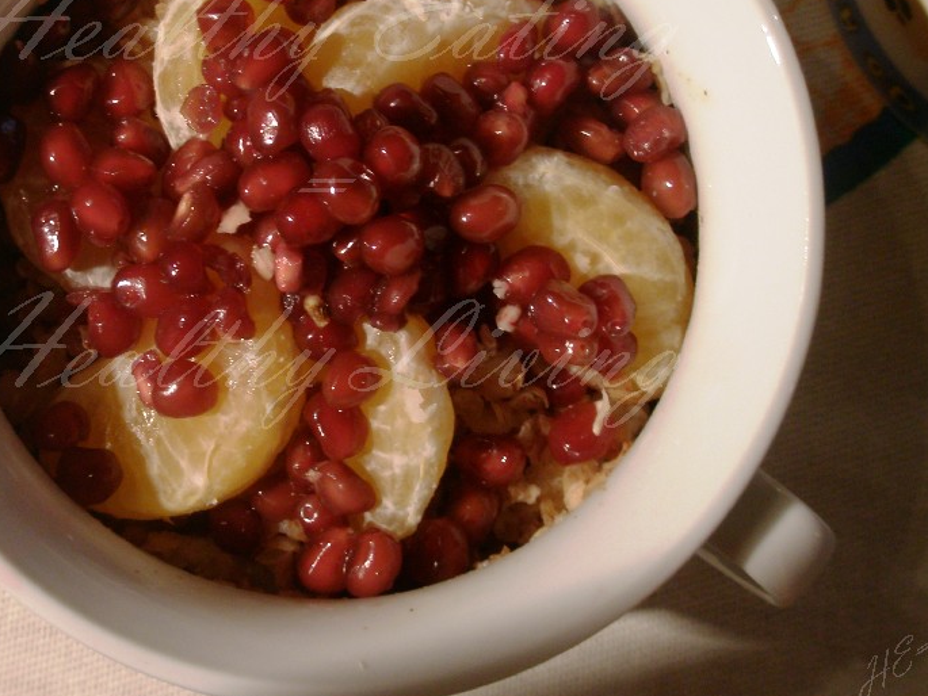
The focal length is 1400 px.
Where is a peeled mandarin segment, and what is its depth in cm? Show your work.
Pixel: (203, 438)
Edges: (95, 507), (306, 360)
Span in the image = √((306 − 95)² + (507 − 360)²) = 257 px
True span ≈ 3.3 cm
Distance = focal length × true span / span in the image = 1400 × 3.3 / 257 = 18.0 cm
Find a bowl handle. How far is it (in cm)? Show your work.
Pixel: (771, 542)
Edges: (729, 511), (817, 576)
Span in the image = √((817 − 729)² + (576 − 511)²) = 109 px
True span ≈ 1.3 cm
Distance = focal length × true span / span in the image = 1400 × 1.3 / 109 = 16.7 cm
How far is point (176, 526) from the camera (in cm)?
18.2
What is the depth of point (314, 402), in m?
0.177
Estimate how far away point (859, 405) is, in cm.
20.7
